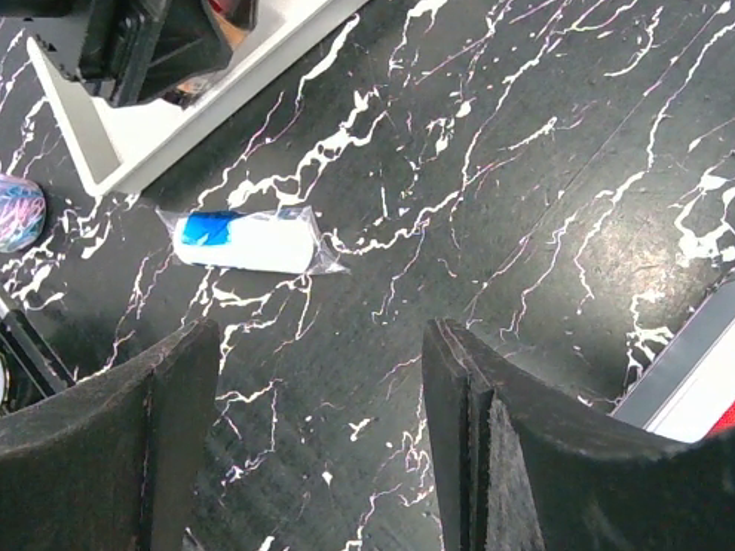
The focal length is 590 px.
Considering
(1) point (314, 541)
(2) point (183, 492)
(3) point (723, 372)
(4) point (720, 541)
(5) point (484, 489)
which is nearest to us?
(4) point (720, 541)

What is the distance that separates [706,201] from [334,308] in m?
0.19

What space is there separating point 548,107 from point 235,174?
19.2 cm

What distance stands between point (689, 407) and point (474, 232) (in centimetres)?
15.8

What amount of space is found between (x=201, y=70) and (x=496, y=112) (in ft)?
0.52

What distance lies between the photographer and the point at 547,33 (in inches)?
11.87

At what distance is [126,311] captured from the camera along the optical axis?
396 mm

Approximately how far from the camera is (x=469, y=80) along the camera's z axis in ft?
1.03

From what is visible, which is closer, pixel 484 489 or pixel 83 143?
pixel 484 489

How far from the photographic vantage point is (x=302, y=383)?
13.46 inches

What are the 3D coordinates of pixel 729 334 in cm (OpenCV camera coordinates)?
(10.0, 1.6, 16.3)

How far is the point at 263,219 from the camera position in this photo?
1.063 ft

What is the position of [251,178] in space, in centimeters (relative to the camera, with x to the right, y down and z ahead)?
(-7.3, -6.1, 36.4)

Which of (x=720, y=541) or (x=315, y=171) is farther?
(x=315, y=171)

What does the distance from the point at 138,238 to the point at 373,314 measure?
0.591 feet

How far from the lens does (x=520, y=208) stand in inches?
11.87

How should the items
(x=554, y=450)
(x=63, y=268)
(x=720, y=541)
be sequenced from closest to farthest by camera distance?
1. (x=720, y=541)
2. (x=554, y=450)
3. (x=63, y=268)

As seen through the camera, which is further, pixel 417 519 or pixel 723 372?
pixel 417 519

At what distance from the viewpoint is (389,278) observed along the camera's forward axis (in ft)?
1.07

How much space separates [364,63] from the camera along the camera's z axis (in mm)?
340

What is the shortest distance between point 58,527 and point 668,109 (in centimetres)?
29.9

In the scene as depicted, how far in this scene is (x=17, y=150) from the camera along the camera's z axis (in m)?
0.45

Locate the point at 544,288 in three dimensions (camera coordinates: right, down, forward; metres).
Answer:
(0.088, 0.007, 0.295)
